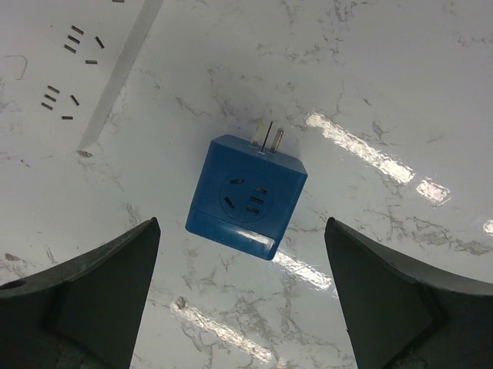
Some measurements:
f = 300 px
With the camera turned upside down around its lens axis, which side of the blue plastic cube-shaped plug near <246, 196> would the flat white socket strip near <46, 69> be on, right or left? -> right
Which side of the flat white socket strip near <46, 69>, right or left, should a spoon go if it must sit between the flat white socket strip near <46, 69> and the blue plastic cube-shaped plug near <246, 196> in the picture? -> right
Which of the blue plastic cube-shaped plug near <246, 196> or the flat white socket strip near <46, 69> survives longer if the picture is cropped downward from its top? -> the blue plastic cube-shaped plug
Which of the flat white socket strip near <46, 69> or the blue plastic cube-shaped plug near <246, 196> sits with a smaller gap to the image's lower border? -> the blue plastic cube-shaped plug
